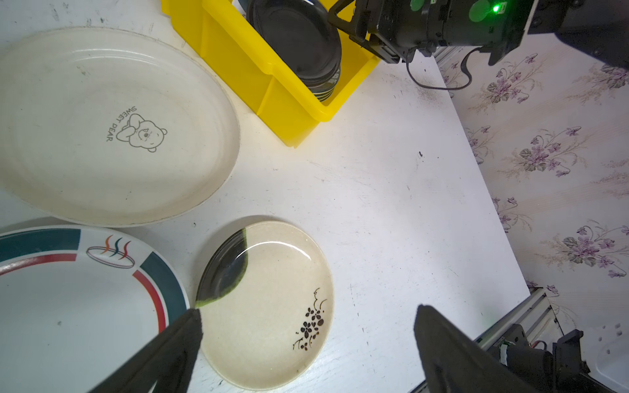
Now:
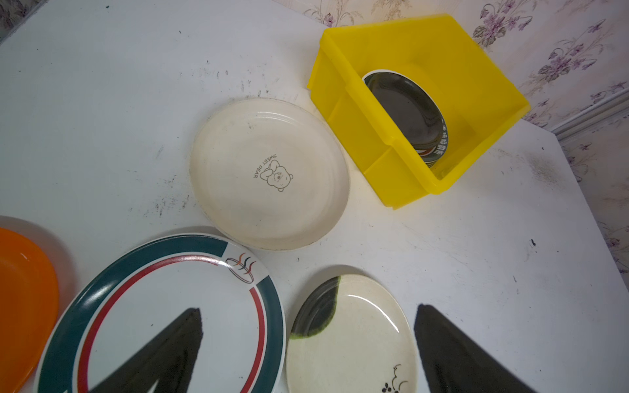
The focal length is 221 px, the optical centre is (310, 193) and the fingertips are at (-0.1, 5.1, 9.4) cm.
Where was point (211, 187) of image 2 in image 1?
[36, 165]
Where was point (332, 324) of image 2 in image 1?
[246, 276]
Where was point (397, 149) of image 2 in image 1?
[279, 78]
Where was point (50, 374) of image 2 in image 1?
out of view
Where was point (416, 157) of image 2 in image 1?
[299, 84]
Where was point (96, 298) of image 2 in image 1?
out of view
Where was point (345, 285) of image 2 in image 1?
[253, 235]
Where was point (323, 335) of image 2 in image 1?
[237, 290]
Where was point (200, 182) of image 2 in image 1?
[10, 160]
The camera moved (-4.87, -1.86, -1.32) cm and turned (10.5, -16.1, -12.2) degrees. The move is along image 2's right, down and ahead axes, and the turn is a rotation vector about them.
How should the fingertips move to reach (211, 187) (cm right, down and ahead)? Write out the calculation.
In image 1: (36, 165)
Lens distortion: small
With the camera's turn undone = (36, 165) rotated by (-10.5, 16.1, 12.2) degrees = (163, 170)
Disparity in x = 163 - 211 = -48 px
Pixels from centre = 163 - 310 = -147 px
Depth = (focal length * move right - pixels from centre * move ahead) / disparity = (221 * (-4.87) - (-147) * (-1.32)) / (-48) = (-1076.27 - 194.04) / (-48) = -1270.31 / (-48) = 26.5 cm
Right of the camera = (x - centre x) * depth / focal length = (211 - 310) * 26.5 / 221 = -11.9 cm
Down from the camera = (y - centre y) * depth / focal length = (187 - 193) * 26.5 / 221 = -0.7 cm
From the fingertips = (right, down, depth) - fingertips = (-11.9, -0.7, 26.5) - (-0.1, 5.1, 9.4) = (-11.8, -5.8, 17.1) cm
Is that point where the fingertips would close? no
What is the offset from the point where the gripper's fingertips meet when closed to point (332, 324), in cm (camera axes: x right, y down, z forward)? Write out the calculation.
In image 1: (246, 276)
Lens distortion: small
With the camera's turn undone = (246, 276) rotated by (-10.5, 16.1, 12.2) degrees = (286, 310)
Disparity in x = 286 - 332 = -46 px
Pixels from centre = 286 - 310 = -24 px
Depth = (focal length * move right - pixels from centre * move ahead) / disparity = (221 * (-4.87) - (-24) * (-1.32)) / (-46) = (-1076.27 - 31.68) / (-46) = -1107.95 / (-46) = 24.1 cm
Right of the camera ≈ 2.4 cm
Down from the camera ≈ 13.4 cm
From the fingertips = (right, down, depth) - fingertips = (2.4, 13.4, 24.1) - (-0.1, 5.1, 9.4) = (2.5, 8.3, 14.7) cm
Is that point where the fingertips would close? no
